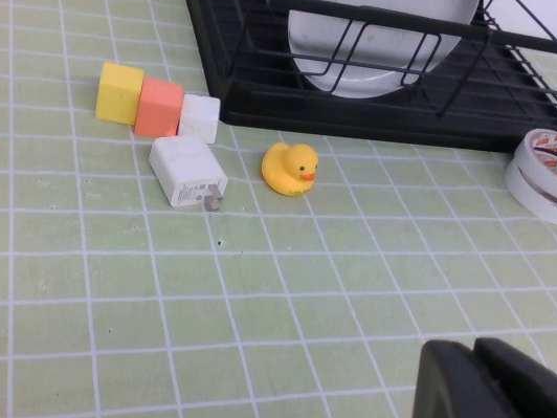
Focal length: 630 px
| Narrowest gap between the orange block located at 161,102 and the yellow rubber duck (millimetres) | 77 |
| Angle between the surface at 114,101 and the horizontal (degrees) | 87 |
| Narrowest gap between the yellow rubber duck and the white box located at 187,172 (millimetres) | 49 |
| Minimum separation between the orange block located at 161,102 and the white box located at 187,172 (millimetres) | 28 |
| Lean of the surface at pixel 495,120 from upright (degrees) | 90 |
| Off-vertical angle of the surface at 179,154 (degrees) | 87 |
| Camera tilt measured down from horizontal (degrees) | 41 |
